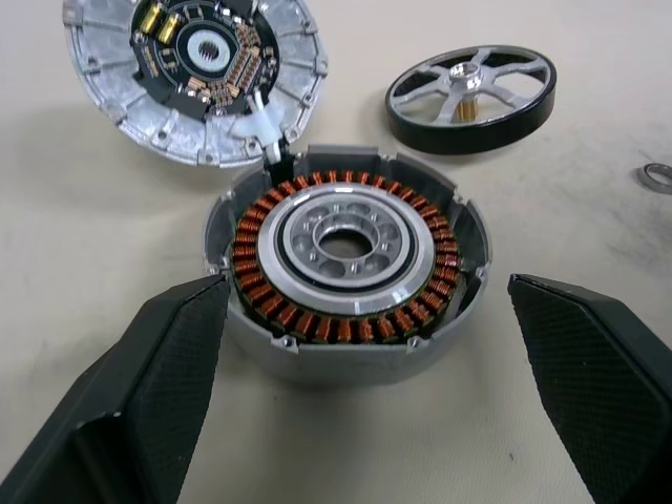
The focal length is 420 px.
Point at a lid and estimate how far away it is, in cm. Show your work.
Pixel: (211, 83)
Edge pixels: (85, 84), (319, 84)
Apparent size = 319 − 85 = 234 px
Physical size ≈ 8.1 cm
Depth = focal length × physical size ÷ apparent size = 420 × 8.1 ÷ 234 = 14.5 cm
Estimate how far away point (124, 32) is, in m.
0.14
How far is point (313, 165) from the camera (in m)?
0.16
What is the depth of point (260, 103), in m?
0.15
